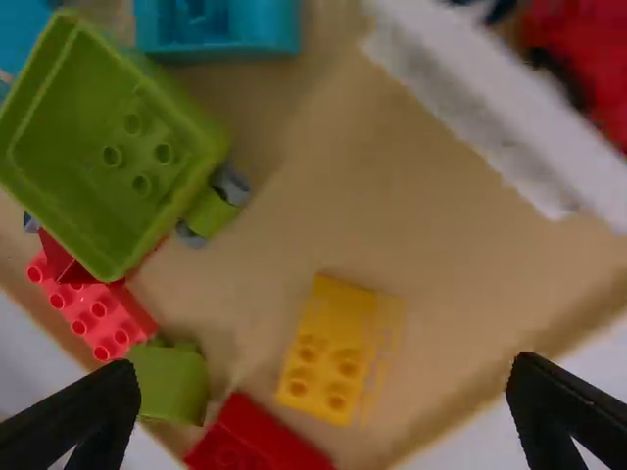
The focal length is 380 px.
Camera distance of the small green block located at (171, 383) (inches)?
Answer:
6.8 in
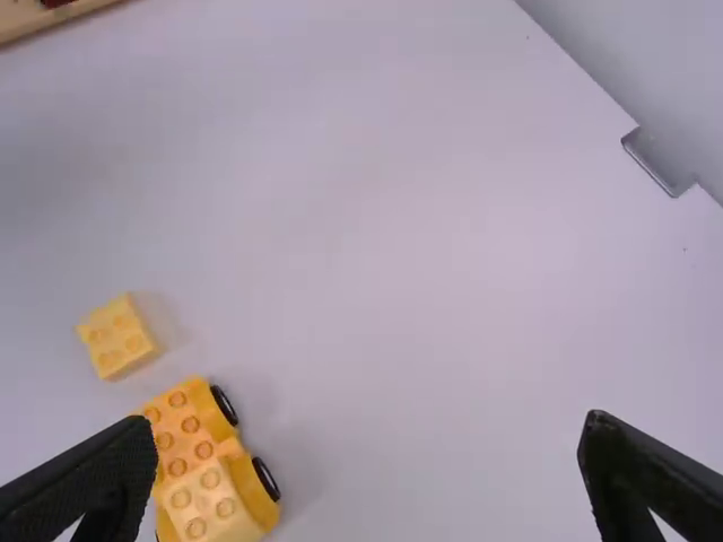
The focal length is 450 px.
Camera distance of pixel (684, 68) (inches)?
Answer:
13.8 in
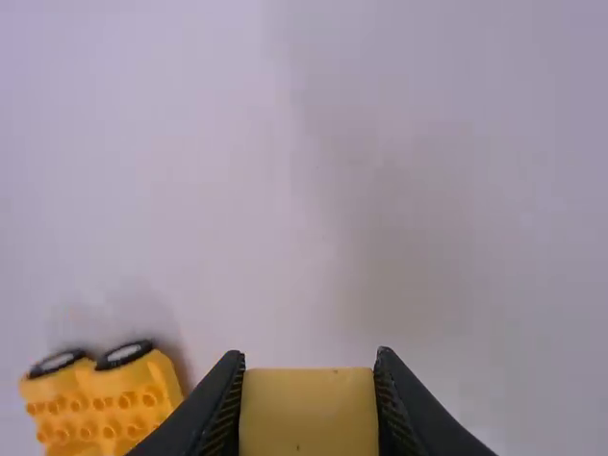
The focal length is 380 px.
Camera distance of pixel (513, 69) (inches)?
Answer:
5.3 in
